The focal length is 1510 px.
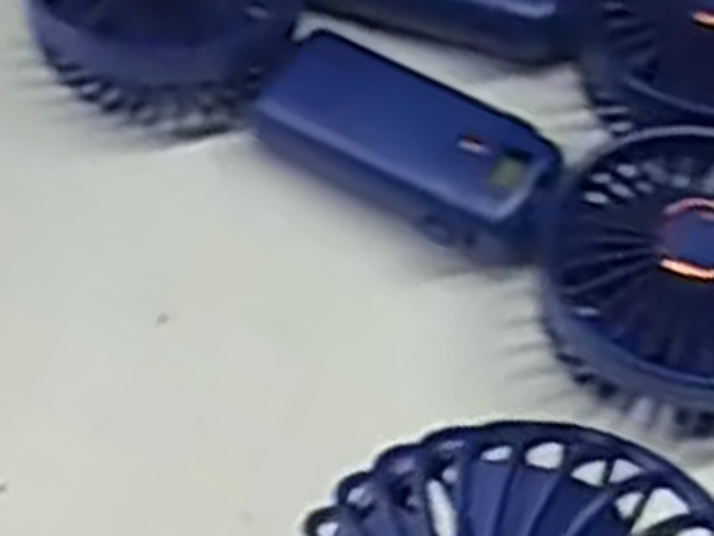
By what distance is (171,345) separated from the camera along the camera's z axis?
0.440 metres

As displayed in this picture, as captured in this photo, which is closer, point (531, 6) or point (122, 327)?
point (122, 327)

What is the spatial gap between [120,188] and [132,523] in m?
0.113

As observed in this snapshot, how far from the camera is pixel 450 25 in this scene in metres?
0.496

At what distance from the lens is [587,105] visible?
1.617 ft

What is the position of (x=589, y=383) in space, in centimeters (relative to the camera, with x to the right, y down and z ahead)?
(6.6, 3.3, 42.9)

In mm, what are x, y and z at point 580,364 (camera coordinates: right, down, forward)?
(64, 28, 430)

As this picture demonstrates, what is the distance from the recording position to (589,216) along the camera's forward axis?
45.1cm

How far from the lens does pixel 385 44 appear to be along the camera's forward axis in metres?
0.503

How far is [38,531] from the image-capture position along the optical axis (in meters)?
0.406

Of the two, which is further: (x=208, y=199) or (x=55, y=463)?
(x=208, y=199)

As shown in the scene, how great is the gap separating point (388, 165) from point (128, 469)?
11.7 cm

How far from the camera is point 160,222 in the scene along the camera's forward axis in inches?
18.29

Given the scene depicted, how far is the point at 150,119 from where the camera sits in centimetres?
48.0

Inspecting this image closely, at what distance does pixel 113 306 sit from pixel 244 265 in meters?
0.042

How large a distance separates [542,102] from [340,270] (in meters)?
0.095

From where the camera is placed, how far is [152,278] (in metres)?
0.453

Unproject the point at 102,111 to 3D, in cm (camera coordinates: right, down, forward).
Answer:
(-8.1, -5.0, 47.9)

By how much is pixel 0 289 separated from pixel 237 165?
84 millimetres

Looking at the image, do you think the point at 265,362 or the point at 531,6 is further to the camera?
the point at 531,6

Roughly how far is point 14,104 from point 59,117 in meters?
0.015
